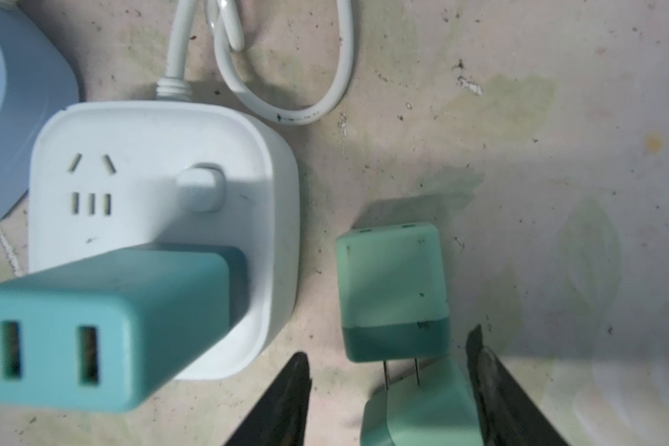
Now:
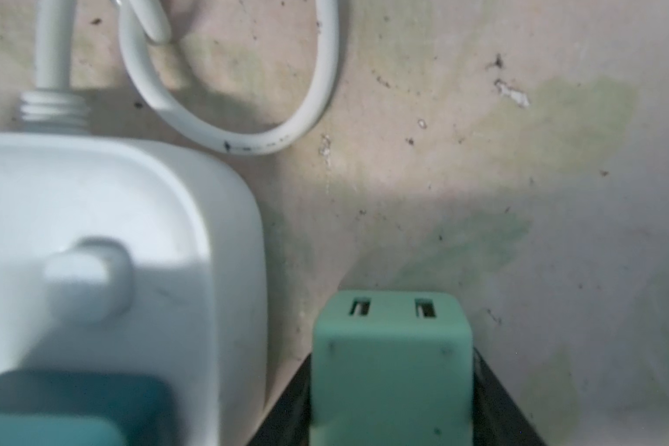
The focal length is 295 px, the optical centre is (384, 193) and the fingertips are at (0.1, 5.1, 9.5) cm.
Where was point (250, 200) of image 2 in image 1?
[292, 155]
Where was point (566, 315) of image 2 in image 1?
[511, 242]
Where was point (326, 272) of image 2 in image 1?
[341, 209]
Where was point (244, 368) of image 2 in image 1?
[285, 261]
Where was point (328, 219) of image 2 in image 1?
[343, 171]
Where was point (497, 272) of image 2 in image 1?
[461, 210]
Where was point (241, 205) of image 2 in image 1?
[287, 155]
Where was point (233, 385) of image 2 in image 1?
[280, 266]
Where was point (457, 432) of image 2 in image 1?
[435, 295]
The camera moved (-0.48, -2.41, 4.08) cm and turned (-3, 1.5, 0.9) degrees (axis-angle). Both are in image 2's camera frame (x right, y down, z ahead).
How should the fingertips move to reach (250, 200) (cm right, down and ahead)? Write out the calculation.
Match in image 1: (292, 155)
Lens distortion: small
Corrected for the turn = (292, 155) rotated by (3, -1.5, -0.9) degrees = (282, 140)
Parallax in y = 140 - 200 = -60 px
Pixels from centre = 140 - 193 = -53 px
Depth = (focal length · move down - pixels from centre · move ahead) / parallax = (295 · (-2.41) - (-53) · 4.08) / (-60) = (-710.95 - (-216.24)) / (-60) = -494.71 / (-60) = 8.2 cm
Right of the camera = (x - centre x) · depth / focal length = (250 - 384) · 8.2 / 295 = -3.7 cm
Down from the camera = (y - centre y) · depth / focal length = (200 - 193) · 8.2 / 295 = 0.2 cm
Offset = (right, down, depth) - fingertips = (-3.7, 0.2, 8.2) - (0.1, 5.1, 9.5) = (-3.8, -4.9, -1.3) cm
Would closing now pinch that exact spot? no
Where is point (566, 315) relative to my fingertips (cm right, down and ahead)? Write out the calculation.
Match in image 1: (511, 242)
Lens distortion: small
Corrected for the turn = (511, 242) rotated by (3, -1.5, -0.9) degrees = (502, 224)
Parallax in y = 224 - 315 = -91 px
Pixels from centre = 224 - 193 = 31 px
Depth = (focal length · move down - pixels from centre · move ahead) / parallax = (295 · (-2.41) - 31 · 4.08) / (-91) = (-710.95 - 126.48) / (-91) = -837.43 / (-91) = 9.2 cm
Right of the camera ≈ 5.7 cm
Down from the camera ≈ 3.6 cm
Offset = (right, down, depth) - fingertips = (5.7, 3.6, 9.2) - (0.1, 5.1, 9.5) = (5.6, -1.5, -0.3) cm
Would closing now pinch that exact spot? no
